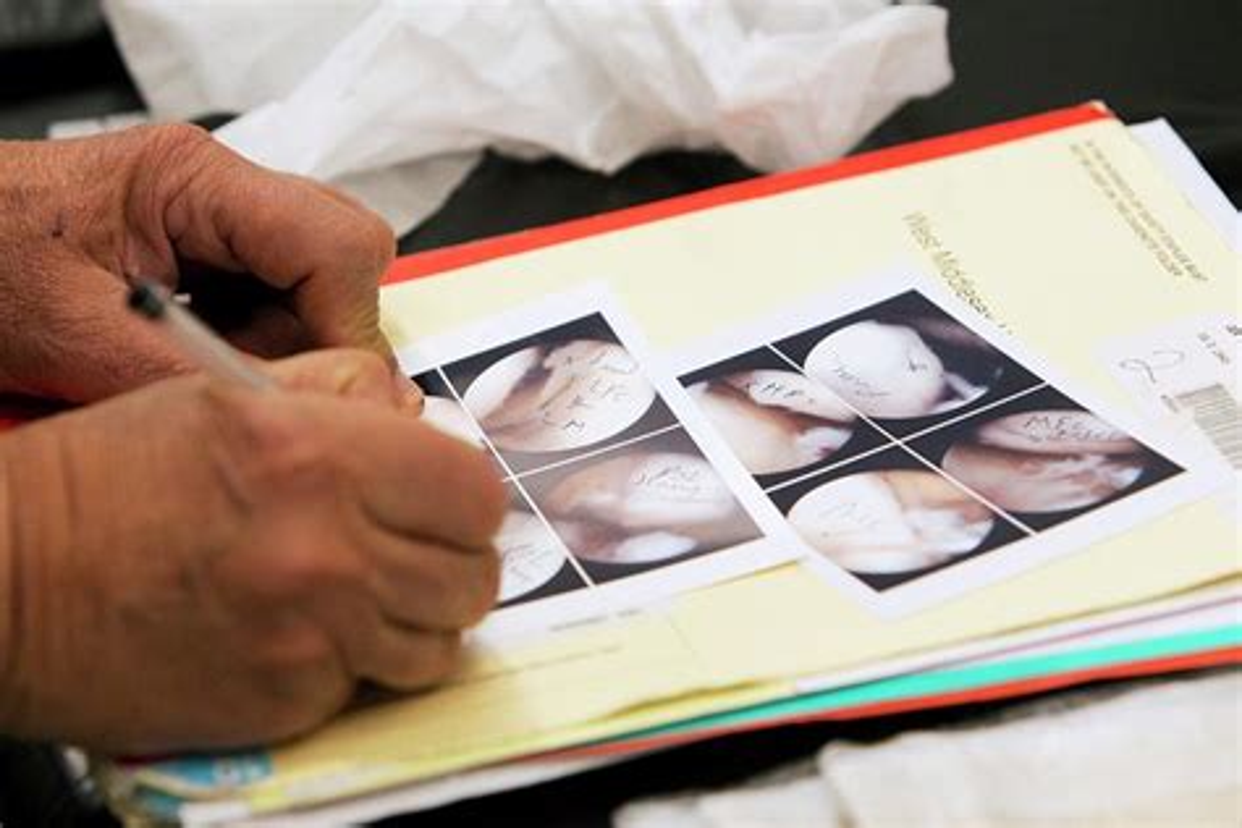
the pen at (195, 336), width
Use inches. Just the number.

0.3

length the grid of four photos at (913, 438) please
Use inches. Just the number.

5.1

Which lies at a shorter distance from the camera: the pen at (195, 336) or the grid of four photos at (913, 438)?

pen

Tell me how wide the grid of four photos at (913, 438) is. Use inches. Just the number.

3.0

